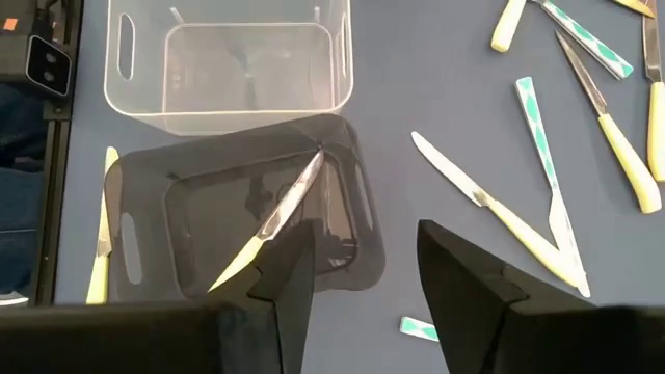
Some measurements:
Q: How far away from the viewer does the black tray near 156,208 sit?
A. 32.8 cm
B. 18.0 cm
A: A
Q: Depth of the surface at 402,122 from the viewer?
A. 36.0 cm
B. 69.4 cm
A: A
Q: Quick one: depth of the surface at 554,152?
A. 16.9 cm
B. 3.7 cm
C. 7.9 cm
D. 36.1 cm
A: D
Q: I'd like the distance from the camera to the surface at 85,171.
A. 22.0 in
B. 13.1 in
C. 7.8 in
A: B
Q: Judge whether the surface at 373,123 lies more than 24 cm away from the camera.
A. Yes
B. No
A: A
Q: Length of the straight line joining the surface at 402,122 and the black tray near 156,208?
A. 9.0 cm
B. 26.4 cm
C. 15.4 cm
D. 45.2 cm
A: B
